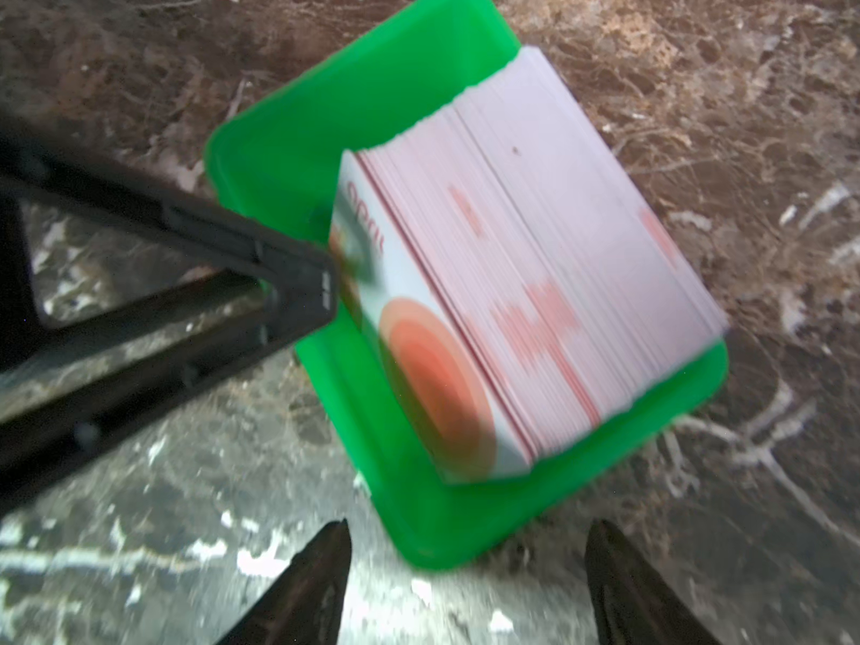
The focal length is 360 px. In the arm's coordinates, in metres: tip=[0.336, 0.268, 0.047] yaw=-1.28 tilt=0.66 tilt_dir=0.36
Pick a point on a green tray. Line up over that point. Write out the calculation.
Green tray: at (446, 43)
Going straight down, the gripper lands at: (466, 538)
Error right in the picture ≈ -0.006 m
Error up in the picture ≈ 0.133 m
Picture right, in the arm's axes = (cos(yaw), sin(yaw)) = (cos(-1.28), sin(-1.28)) = (0.287, -0.958)
Picture up, in the arm's axes = (-sin(yaw), cos(yaw)) = (0.958, 0.287)
Move = error right · picture right + error up · picture up = -0.006 · (0.287, -0.958) + 0.133 · (0.958, 0.287) = (0.126, 0.044) m
New position = tip + move = (0.336, 0.268) + (0.126, 0.044) = (0.462, 0.312) m
Distance to move = √(0.126² + 0.044²) = 0.133 m
Lined up to begin with (within 0.02 m)? 0.133 ≥ 0.02, so no
